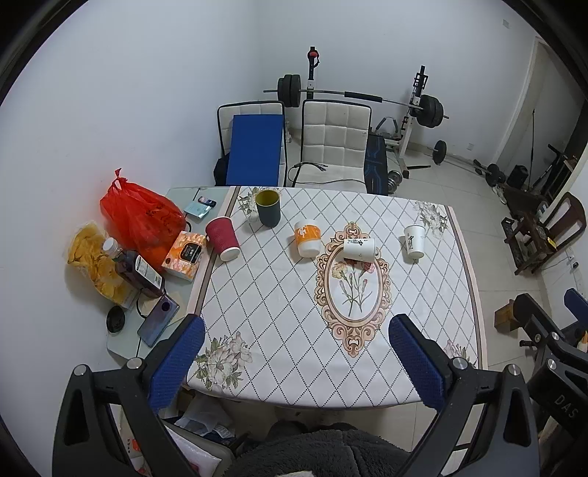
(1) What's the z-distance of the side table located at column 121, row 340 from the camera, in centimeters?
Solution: about 48.7 cm
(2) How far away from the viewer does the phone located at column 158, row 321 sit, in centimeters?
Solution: about 52.4 cm
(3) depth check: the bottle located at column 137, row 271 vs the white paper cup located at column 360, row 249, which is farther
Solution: the white paper cup
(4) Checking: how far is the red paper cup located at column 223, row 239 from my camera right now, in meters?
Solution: about 0.608 m
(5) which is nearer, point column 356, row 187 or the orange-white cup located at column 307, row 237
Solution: the orange-white cup located at column 307, row 237
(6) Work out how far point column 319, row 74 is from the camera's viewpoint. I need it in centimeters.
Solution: about 172.2 cm
